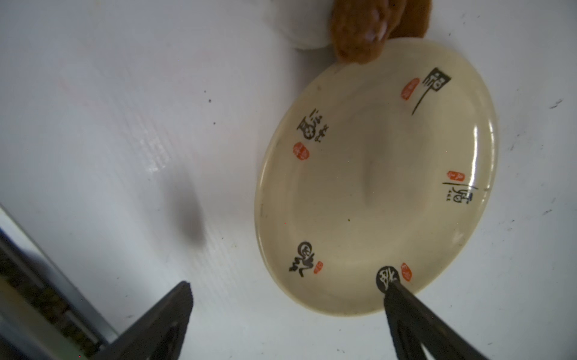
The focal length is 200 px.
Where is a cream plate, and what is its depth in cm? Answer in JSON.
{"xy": [375, 177], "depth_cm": 12.2}
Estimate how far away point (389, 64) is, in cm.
9.2
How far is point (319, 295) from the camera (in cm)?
12.6
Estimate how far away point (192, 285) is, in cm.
11.6
